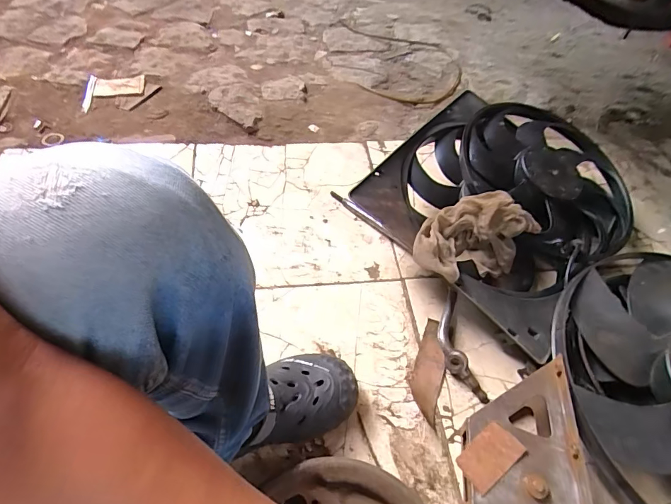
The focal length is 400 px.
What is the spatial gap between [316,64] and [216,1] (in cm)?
37.7

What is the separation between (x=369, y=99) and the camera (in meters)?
0.995

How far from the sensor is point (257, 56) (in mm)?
1027

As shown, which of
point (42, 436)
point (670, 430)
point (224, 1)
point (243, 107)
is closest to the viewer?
point (42, 436)

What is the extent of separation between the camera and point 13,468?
165 millimetres

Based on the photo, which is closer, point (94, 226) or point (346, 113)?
point (94, 226)

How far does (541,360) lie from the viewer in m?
0.613

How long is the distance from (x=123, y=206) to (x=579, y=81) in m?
1.175

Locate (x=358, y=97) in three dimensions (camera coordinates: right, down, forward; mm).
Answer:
(58, -388, 999)

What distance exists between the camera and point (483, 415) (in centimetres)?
55.0

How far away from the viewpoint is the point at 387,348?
663mm

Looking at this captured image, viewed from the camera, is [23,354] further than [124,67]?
No

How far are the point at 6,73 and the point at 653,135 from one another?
1.508m

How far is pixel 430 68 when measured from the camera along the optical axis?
1.094 m

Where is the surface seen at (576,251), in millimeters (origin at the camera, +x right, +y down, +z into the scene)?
(420, -1, 693)

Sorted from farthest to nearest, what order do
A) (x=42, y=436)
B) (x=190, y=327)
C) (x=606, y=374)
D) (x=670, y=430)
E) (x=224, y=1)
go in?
(x=224, y=1), (x=606, y=374), (x=670, y=430), (x=190, y=327), (x=42, y=436)

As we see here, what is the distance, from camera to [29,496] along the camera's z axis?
6.58 inches

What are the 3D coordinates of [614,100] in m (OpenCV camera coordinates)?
(0.692, -0.375, 0.990)

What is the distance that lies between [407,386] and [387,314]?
0.408 ft

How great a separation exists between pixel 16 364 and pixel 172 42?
109.4cm

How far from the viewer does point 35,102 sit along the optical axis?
87.5cm

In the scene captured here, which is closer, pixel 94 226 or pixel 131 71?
pixel 94 226

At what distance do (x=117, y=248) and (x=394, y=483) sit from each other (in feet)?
1.535
